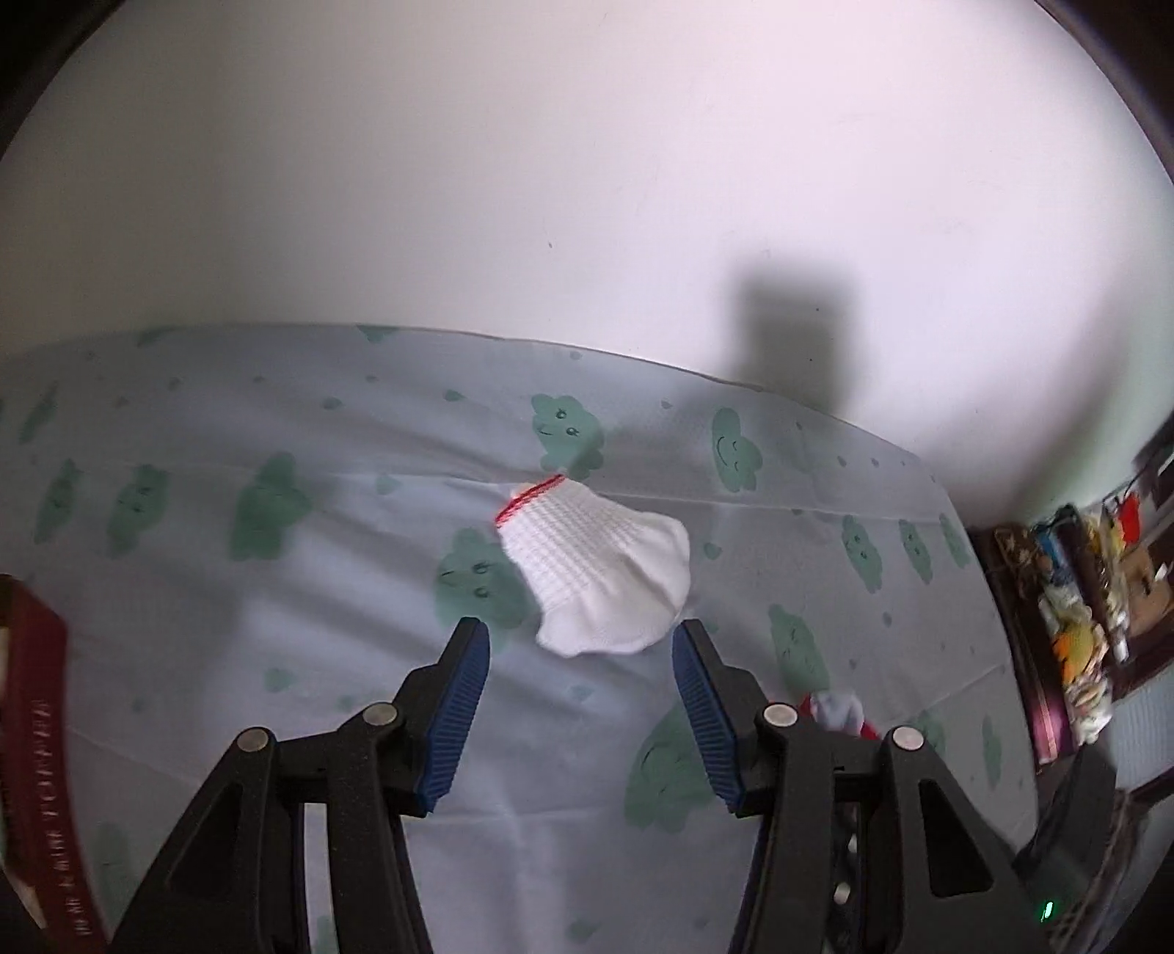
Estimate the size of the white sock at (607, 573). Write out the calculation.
True span ≈ 7.7 cm
Edges: (573, 481), (636, 651)
Span in the image = √((636 - 573)² + (651 - 481)²) = 181 px
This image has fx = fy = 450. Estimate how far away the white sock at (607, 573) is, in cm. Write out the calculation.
Distance = focal length × true span / span in the image = 450 × 7.7 / 181 = 19.1 cm
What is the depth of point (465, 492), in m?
0.224
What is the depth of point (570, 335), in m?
0.303
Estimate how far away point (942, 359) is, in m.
0.316
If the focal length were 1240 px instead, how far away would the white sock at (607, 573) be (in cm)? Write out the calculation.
Distance = focal length × true span / span in the image = 1240 × 7.7 / 181 = 52.8 cm
